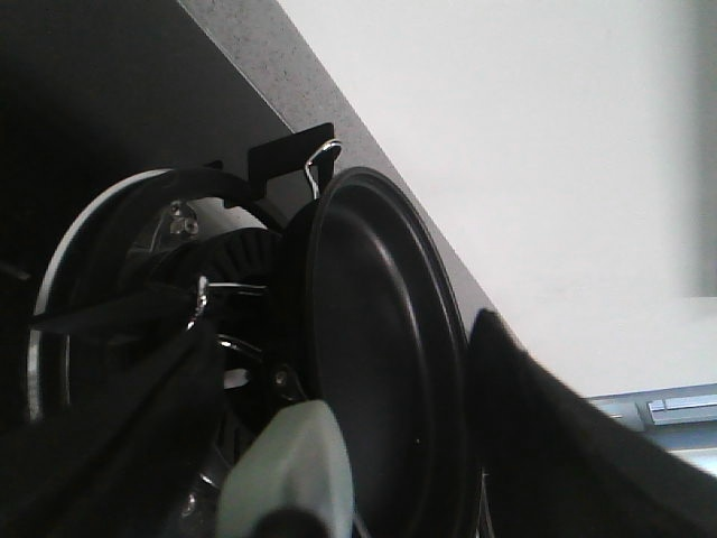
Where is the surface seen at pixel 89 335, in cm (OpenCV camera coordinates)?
(-8.7, 2.9, 17.7)

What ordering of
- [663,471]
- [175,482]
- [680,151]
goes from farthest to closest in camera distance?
[680,151]
[175,482]
[663,471]

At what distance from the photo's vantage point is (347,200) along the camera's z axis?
251mm

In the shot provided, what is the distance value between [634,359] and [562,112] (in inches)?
25.49

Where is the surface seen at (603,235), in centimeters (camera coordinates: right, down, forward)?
(28.1, -0.9, 63.6)

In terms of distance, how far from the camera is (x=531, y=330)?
880 millimetres

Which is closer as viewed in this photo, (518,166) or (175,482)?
(175,482)

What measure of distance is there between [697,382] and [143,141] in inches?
44.13

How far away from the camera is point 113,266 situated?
0.197m

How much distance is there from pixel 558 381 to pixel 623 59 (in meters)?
0.410

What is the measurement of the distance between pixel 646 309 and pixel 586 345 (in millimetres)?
152

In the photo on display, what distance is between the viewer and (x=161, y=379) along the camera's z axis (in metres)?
0.089

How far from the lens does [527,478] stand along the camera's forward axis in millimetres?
94

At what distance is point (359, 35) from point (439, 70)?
0.234 ft

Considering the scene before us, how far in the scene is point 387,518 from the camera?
0.223 m

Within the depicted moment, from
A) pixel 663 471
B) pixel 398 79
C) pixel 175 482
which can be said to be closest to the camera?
pixel 663 471

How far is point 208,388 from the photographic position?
105mm

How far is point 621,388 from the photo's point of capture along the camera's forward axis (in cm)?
109.5

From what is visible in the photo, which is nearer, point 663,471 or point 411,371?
point 663,471

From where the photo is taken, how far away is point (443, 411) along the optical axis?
10.77 inches

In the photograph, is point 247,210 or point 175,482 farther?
point 247,210

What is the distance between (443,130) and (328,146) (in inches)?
10.33

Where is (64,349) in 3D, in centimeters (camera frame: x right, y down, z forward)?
(-9.4, 3.3, 17.7)
